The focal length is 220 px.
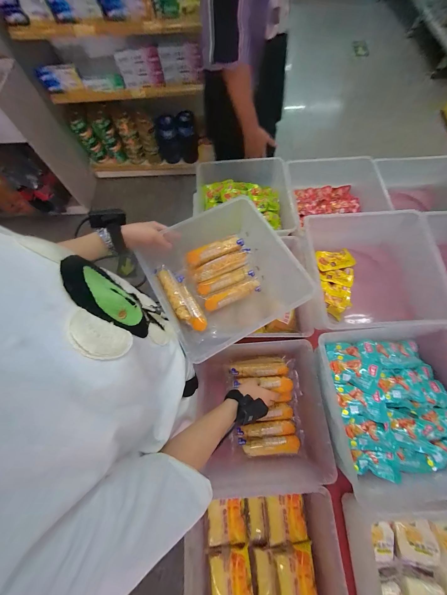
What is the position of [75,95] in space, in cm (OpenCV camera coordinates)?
(-87.3, -119.3, 132.2)

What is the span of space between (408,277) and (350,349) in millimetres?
303

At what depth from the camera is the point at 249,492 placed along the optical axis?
459 millimetres

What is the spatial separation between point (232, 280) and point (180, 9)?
1364 millimetres

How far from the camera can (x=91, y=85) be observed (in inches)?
50.22

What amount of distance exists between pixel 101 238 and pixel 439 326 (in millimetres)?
726

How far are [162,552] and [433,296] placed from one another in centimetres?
75.1

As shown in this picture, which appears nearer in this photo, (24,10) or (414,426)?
(414,426)

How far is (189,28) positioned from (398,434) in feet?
5.817

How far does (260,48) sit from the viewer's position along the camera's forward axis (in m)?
0.711

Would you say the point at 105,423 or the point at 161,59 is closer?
the point at 105,423

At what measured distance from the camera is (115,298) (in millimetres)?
287

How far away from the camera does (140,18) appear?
1049 mm

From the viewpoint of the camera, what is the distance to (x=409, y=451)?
44.4 cm

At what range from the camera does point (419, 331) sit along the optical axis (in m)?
0.502

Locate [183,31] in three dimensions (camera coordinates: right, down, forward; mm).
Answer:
(-194, -1301, 1098)

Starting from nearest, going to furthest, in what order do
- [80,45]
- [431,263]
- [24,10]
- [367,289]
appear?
[431,263]
[367,289]
[24,10]
[80,45]

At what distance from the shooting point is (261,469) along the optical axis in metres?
0.520

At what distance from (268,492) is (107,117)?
6.586ft

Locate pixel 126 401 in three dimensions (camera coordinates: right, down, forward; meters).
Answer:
(-0.097, 0.105, 0.225)

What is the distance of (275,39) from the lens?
688 millimetres

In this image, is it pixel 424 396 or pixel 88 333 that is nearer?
pixel 88 333

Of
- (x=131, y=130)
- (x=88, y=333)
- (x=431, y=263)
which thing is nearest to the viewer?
(x=88, y=333)
